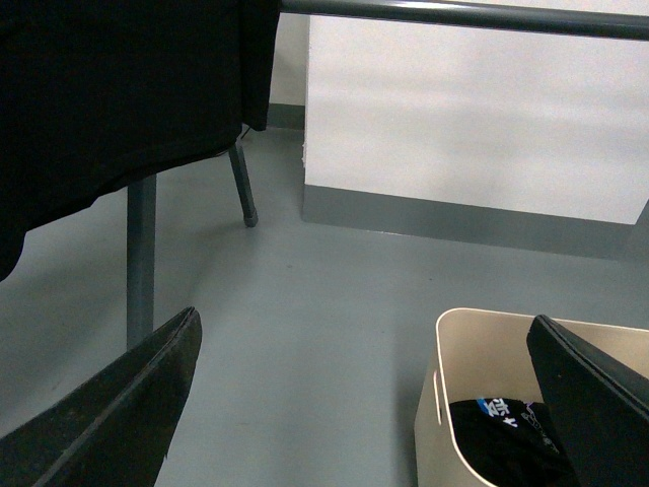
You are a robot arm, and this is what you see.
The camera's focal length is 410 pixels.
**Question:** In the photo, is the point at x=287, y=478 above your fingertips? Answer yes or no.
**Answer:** no

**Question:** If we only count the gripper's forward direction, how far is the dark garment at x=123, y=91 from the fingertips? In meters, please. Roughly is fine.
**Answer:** 0.31 meters

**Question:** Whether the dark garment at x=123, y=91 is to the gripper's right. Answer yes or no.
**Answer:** no

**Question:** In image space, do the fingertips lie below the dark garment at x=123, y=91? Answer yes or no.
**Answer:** yes

